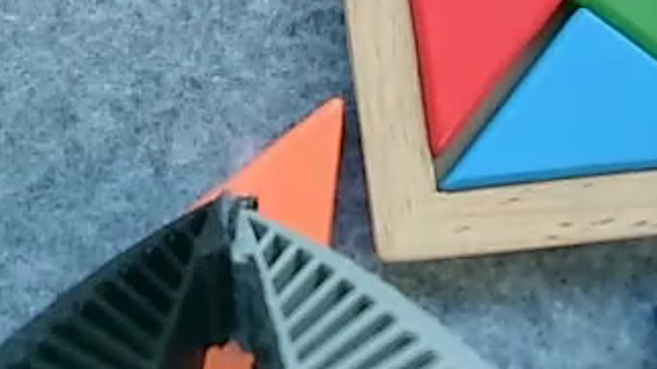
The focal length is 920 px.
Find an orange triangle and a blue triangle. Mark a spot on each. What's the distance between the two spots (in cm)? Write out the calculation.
Orange triangle: at (290, 180), depth ≈ 13.3 cm
Blue triangle: at (594, 109), depth ≈ 13.3 cm
Offset across the image ≈ 4.5 cm
Depth offset = 13.3 − 13.3 = 0.0 cm
Straight-line distance = √(offset across the image² + depth offset²) = √(4.5² + 0.0²) = 4.5 cm
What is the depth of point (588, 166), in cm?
13.2
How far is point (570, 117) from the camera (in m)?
0.13
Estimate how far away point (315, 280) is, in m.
0.11
